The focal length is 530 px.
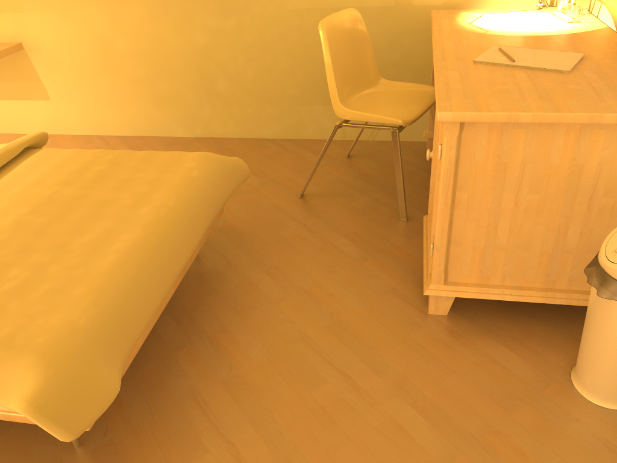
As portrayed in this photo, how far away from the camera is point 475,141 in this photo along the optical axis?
4.85 feet

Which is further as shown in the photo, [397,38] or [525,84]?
[397,38]

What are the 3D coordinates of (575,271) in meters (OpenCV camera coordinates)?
(0.82, 0.12, 1.64)

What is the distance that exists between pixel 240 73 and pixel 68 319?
6.87ft

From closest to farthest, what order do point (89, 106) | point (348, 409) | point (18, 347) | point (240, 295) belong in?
1. point (18, 347)
2. point (348, 409)
3. point (240, 295)
4. point (89, 106)

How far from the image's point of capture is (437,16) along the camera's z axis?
243 centimetres

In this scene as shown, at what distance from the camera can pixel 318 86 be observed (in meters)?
2.97

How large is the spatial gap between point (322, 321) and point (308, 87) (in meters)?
1.61

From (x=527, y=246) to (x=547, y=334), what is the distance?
31 cm

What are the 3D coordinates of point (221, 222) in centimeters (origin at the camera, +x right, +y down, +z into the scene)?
(-39, -4, 240)

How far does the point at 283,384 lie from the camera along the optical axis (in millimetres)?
1585

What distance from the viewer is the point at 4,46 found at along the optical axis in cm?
309

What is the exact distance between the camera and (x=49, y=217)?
1642mm

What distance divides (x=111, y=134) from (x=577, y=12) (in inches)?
104

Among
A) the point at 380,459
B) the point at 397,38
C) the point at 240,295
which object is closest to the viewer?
the point at 380,459

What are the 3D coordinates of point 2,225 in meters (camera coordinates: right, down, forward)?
(-0.93, -0.02, 1.62)

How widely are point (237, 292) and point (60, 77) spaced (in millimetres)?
2108

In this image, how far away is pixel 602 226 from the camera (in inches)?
61.0

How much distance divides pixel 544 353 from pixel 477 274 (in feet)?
1.01

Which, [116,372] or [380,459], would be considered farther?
[380,459]

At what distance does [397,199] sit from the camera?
8.15 ft

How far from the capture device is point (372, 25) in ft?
9.02

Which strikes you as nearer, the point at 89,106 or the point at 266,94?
the point at 266,94
